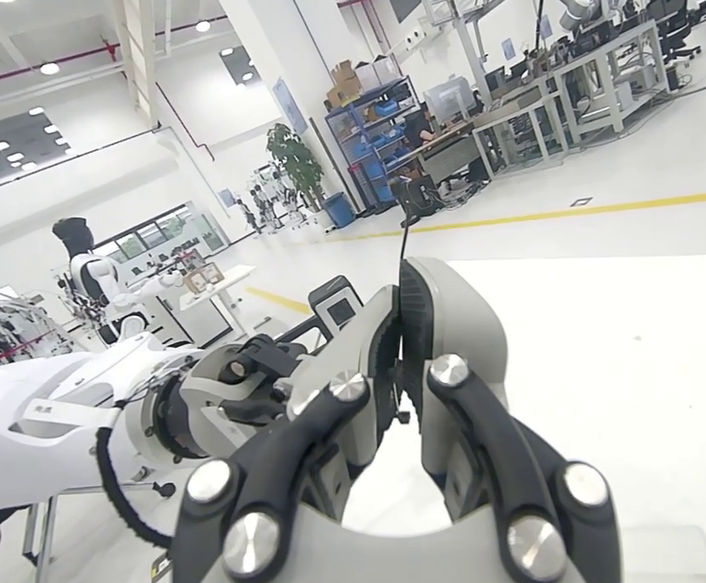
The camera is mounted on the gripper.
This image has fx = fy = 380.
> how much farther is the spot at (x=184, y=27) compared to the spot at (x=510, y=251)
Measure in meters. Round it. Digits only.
3.8
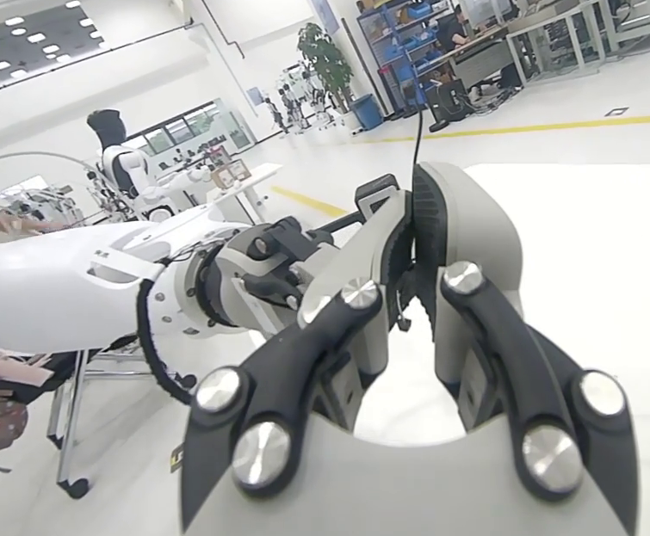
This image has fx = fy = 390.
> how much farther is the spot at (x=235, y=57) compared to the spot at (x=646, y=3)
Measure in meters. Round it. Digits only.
3.8
